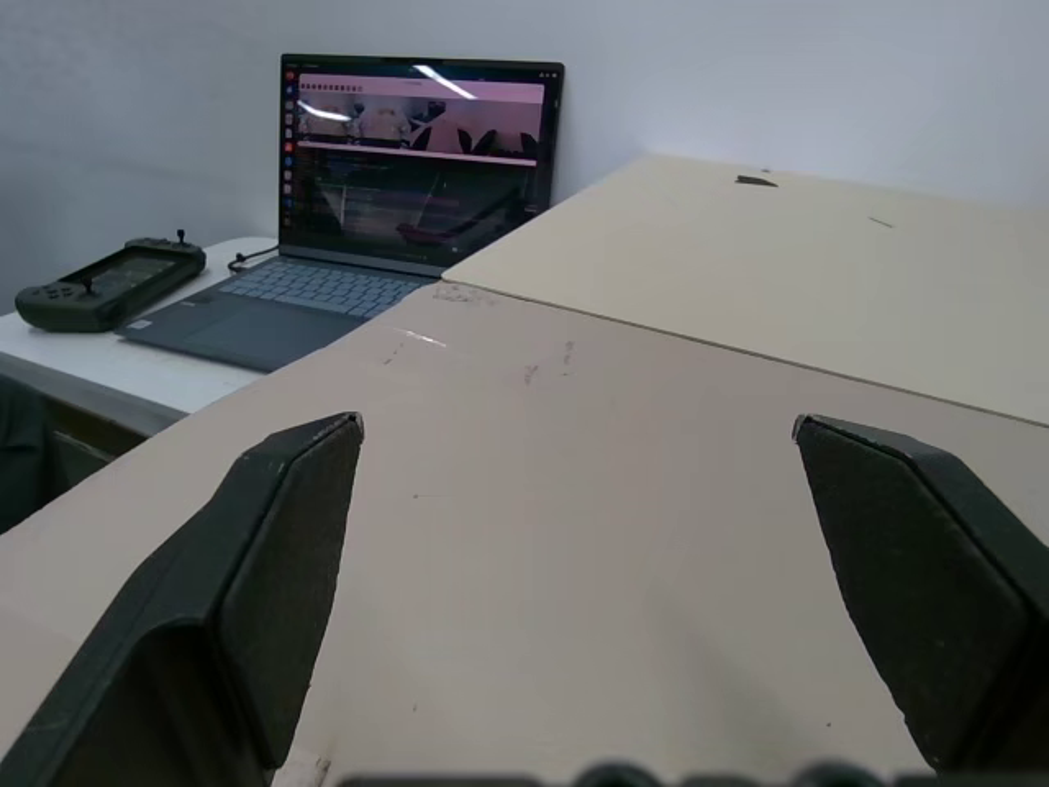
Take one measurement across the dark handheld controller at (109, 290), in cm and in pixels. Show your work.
True size ≈ 19.6 cm
Edge pixels: (31, 325), (201, 250)
Apparent size = √((201 - 31)² + (325 - 250)²) = 186 px
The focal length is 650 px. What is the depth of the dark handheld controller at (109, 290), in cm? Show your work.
Distance from the camera = focal length · true size / apparent size = 650 · 19.6 / 186 = 68.5 cm
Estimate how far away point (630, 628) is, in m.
0.157
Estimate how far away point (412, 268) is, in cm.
76.6
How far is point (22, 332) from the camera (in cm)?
59.7
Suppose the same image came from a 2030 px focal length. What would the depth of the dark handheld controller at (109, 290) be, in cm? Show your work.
Distance from the camera = focal length · true size / apparent size = 2030 · 19.6 / 186 = 213.9 cm
